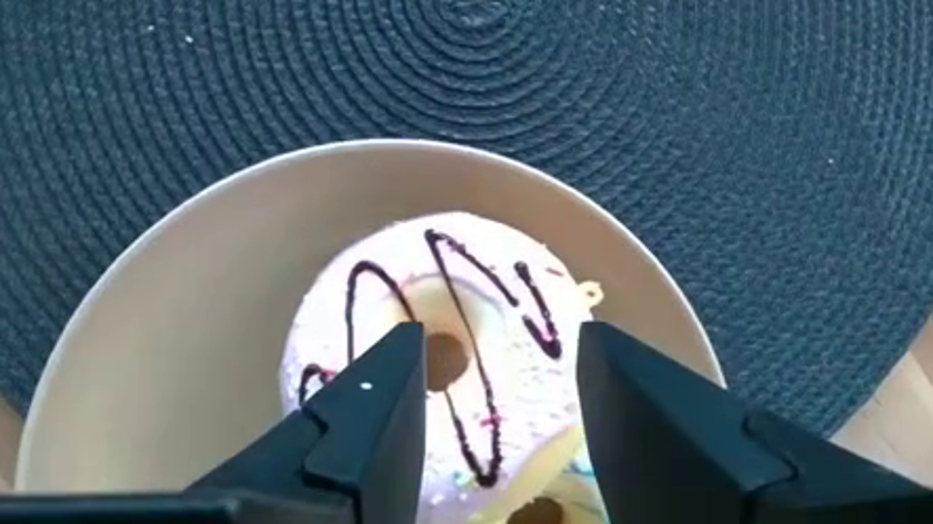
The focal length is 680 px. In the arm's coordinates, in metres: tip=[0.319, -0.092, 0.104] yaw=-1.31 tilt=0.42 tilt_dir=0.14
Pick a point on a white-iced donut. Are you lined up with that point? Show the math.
White-iced donut: pixel (441, 356)
Where the gripper would land: (472, 321)
Gap right in the picture ≈ -0.009 m
Gap up in the picture ≈ -0.009 m
Picture right, in the arm's axes = (cos(yaw), sin(yaw)) = (cos(-1.31), sin(-1.31)) = (0.258, -0.966)
Picture up, in the arm's axes = (-sin(yaw), cos(yaw)) = (0.966, 0.258)
Move = gap right · picture right + gap up · picture up = -0.009 · (0.258, -0.966) + (-0.009) · (0.966, 0.258) = (-0.011, 0.006) m
New position = tip + move = (0.319, -0.092) + (-0.011, 0.006) = (0.308, -0.086) m
Distance to move = √((-0.011)² + 0.006²) = 0.013 m
Lined up (within 0.02 m)? 0.013 < 0.02, so yes
